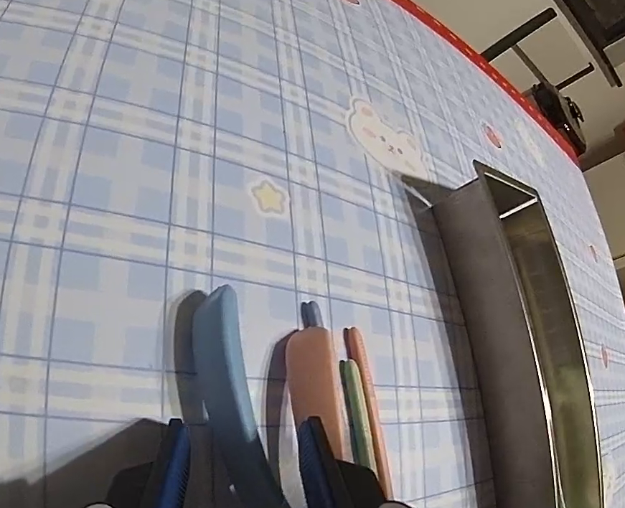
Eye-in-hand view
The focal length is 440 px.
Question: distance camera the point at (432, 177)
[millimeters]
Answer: 275mm

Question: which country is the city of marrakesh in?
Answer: morocco

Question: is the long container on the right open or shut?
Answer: open

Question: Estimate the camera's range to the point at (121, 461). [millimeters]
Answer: 105mm

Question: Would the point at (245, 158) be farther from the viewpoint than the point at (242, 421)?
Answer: yes

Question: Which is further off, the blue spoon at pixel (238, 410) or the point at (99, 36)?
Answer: the point at (99, 36)

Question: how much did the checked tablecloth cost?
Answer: i can't tell the price of the tablecloth from a photo.

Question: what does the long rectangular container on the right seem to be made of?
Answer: it looks like it's made of shiny metal.

